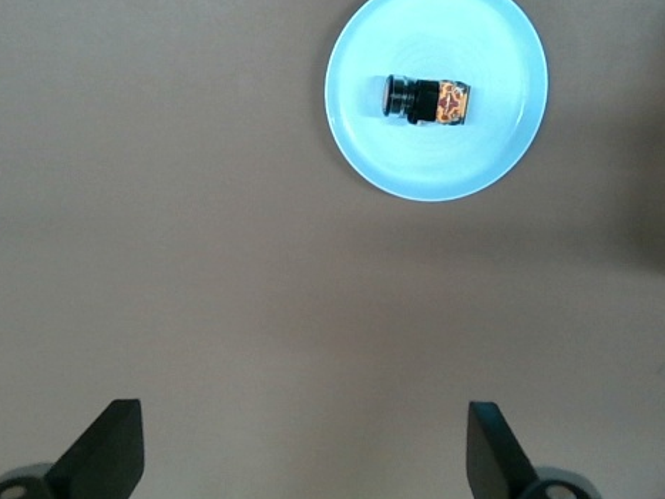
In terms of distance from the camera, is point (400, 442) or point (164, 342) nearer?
point (164, 342)

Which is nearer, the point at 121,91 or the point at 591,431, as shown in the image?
the point at 121,91

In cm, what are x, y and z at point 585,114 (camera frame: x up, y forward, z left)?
(11.9, 47.6, -22.3)

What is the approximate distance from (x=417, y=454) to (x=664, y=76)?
1.439 feet

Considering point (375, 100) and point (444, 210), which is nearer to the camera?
point (375, 100)

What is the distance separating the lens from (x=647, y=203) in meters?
0.50

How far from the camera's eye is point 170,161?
0.50 m

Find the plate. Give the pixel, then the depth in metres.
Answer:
(370, 153), 0.486 metres

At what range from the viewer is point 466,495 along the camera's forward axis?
0.62 m

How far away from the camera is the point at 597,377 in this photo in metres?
0.56

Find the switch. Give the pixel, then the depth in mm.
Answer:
(427, 100), 444 mm

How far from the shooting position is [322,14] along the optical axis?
1.487 feet

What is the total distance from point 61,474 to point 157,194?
415 mm

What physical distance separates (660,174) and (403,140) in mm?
237

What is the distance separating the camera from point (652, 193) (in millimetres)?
498

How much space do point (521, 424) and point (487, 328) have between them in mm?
121

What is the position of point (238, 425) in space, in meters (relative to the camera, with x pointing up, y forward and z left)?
(-0.185, 0.591, 0.099)

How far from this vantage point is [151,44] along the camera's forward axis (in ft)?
1.52

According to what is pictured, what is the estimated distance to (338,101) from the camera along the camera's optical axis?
1.536ft
